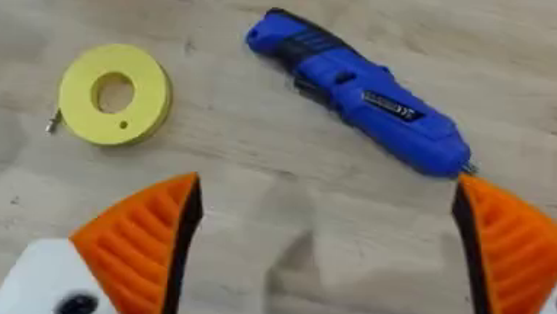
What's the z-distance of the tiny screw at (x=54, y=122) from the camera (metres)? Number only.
0.468
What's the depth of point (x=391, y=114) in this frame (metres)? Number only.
0.409
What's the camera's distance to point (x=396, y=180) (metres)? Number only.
0.441
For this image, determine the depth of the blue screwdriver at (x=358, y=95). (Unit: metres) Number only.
0.416
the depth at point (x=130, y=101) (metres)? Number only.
0.465
